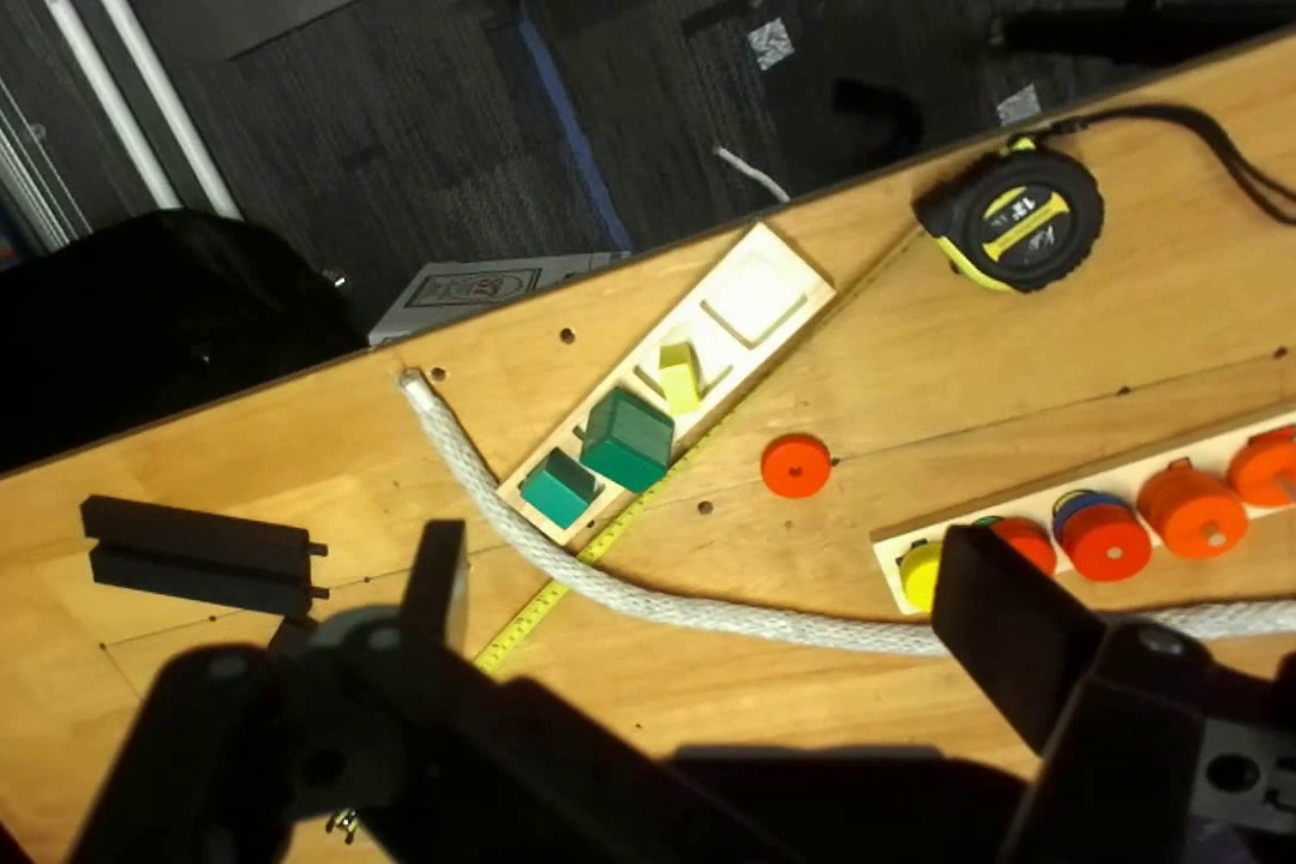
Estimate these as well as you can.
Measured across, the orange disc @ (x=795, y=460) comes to 3.7 centimetres.
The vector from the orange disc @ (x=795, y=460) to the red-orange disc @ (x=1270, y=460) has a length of 22.5 centimetres.
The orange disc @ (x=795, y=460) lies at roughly 48.4 centimetres from the camera.
